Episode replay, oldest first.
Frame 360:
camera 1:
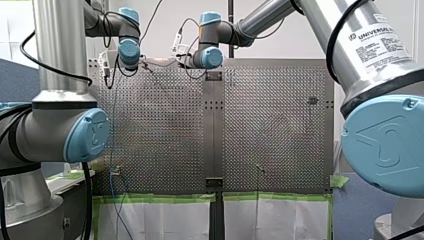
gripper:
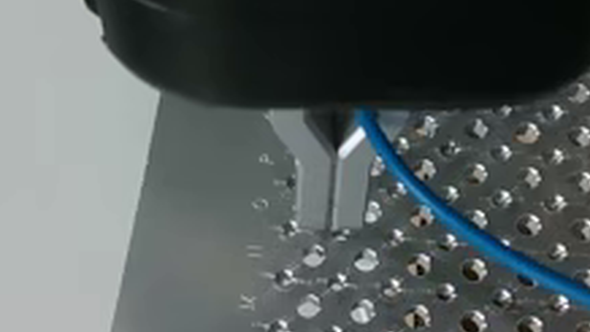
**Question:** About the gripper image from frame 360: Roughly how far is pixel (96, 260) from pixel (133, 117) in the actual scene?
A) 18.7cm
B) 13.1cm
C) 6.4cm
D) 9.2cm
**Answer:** C

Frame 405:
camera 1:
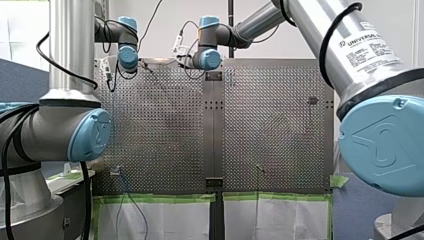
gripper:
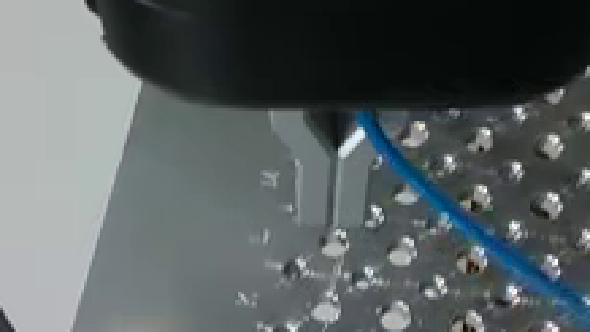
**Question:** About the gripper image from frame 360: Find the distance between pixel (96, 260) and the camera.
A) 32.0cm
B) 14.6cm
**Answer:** A

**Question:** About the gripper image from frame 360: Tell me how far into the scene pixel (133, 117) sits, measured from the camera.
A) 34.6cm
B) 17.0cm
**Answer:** A

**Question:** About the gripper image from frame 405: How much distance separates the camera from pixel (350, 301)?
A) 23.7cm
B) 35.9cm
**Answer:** A

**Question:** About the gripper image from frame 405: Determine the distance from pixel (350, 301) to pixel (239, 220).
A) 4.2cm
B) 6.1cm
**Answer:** A

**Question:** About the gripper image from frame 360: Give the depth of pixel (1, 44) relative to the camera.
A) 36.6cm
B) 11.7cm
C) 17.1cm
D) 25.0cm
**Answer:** A

